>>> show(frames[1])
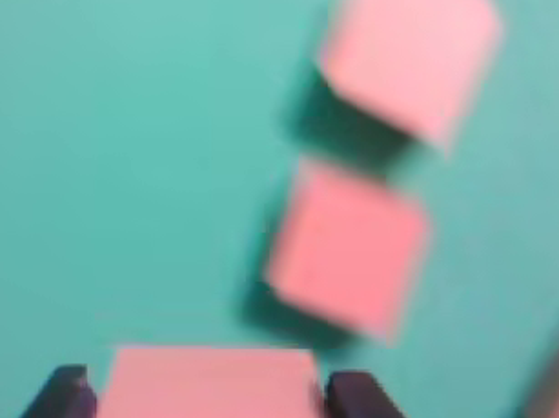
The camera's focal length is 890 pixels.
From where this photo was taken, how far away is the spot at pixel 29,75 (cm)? 24.1
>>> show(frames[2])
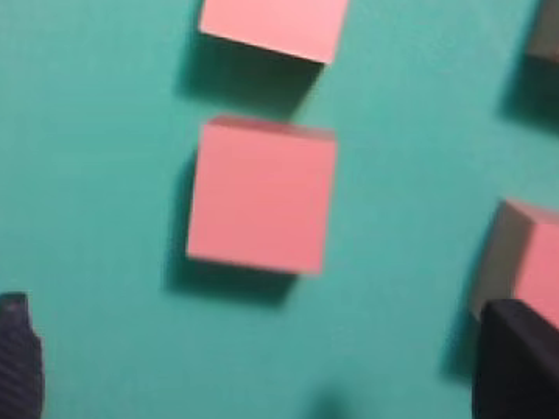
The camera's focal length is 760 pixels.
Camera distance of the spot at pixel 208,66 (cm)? 19.1
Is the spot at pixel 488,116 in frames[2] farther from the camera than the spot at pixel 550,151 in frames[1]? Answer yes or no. no
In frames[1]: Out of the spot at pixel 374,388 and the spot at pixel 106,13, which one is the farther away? spot at pixel 106,13
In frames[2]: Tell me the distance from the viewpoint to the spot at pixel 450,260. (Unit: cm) 19.8
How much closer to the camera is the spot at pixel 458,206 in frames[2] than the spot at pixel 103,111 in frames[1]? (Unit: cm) 4.5
